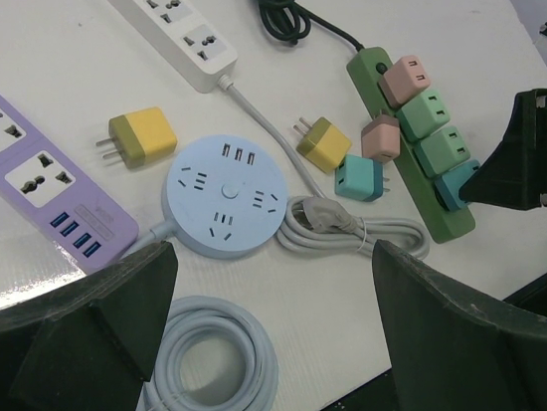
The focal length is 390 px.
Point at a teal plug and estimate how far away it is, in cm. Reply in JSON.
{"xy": [357, 175], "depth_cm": 40.2}
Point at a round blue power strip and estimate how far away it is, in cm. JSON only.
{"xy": [225, 195], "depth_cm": 33.2}
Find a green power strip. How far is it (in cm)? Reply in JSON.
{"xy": [446, 225], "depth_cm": 42.8}
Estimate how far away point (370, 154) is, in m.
0.43
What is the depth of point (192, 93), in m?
0.39
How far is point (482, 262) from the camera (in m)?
0.47
